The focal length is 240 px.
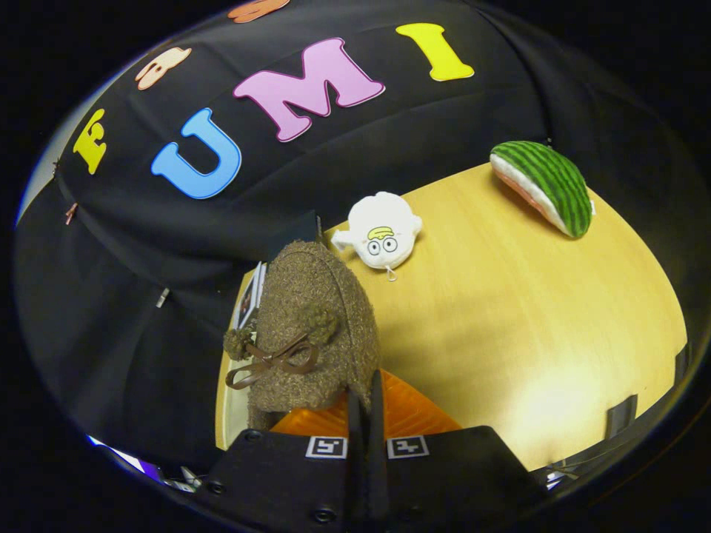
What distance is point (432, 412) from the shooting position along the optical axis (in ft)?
0.28

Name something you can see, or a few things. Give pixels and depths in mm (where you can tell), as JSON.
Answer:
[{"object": "white plush toy", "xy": [381, 231], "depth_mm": 484}, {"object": "watermelon-slice plush", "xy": [545, 186], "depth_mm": 307}, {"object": "desk", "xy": [518, 310], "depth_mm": 326}, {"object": "brown fuzzy slipper", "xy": [312, 325]}]

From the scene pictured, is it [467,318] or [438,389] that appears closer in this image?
[438,389]

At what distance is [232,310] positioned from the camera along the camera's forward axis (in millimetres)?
1087

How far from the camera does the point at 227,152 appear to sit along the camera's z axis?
611mm

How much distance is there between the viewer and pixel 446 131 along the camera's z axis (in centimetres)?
62.9

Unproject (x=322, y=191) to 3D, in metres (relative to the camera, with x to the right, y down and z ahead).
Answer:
(-0.112, -0.288, 0.771)

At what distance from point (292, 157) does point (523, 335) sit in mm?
777

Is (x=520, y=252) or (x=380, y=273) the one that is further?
(x=380, y=273)

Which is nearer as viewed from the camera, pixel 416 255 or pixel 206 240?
pixel 416 255

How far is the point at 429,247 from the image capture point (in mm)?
519

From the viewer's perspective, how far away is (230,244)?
882 millimetres

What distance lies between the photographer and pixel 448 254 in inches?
18.92

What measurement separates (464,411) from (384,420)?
0.30 meters

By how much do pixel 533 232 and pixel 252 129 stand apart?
0.79 meters

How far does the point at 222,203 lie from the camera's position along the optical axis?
0.75 meters

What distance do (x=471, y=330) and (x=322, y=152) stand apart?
2.215 ft

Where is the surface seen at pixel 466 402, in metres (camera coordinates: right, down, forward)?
(0.164, 0.234, 0.283)
